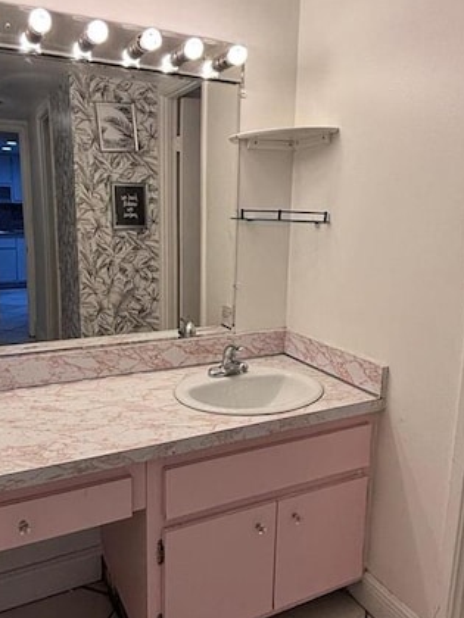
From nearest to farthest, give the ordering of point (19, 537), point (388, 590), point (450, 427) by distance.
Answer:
point (19, 537) < point (450, 427) < point (388, 590)

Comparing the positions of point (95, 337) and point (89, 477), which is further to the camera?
point (95, 337)

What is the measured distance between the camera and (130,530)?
1.58m

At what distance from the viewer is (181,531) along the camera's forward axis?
4.90 ft

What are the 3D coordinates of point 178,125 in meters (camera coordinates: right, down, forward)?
(-0.19, -0.67, 1.90)

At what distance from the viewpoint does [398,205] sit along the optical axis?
1.65 m

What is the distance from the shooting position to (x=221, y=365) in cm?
193

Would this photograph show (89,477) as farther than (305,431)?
No

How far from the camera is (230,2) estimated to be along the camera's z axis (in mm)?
1887

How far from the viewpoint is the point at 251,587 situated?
1.65 meters

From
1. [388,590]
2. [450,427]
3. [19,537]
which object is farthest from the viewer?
[388,590]

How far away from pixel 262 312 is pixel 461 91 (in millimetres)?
1074

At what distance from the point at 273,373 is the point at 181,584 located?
77 cm

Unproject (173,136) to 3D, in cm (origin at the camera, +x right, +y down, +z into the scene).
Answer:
(-22, -63, 190)

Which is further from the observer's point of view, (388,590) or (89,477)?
(388,590)

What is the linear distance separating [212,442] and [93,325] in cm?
68

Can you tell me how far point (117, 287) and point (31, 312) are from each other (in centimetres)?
31

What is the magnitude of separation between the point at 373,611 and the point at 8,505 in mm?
1367

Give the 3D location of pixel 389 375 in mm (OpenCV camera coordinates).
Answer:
(518, 221, 1741)

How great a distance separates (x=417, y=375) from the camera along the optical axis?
1.63 meters

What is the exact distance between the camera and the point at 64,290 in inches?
70.9

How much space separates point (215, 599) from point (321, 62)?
1858mm

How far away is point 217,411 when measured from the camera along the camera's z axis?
1.58 m
